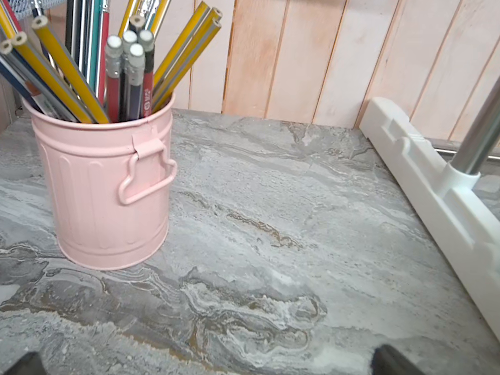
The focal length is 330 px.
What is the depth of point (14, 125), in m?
0.392
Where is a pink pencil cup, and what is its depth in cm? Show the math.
Pixel: (111, 169)
Edge pixels: (48, 186), (170, 184)
Apparent span = sqrt((170 - 48)**2 + (186 - 184)**2) = 122 px
Actual span ~ 7.9 cm
Distance from the camera = focal length * actual span / apparent span = 330 * 7.9 / 122 = 21.4 cm
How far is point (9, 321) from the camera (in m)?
0.209
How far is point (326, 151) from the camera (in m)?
0.413
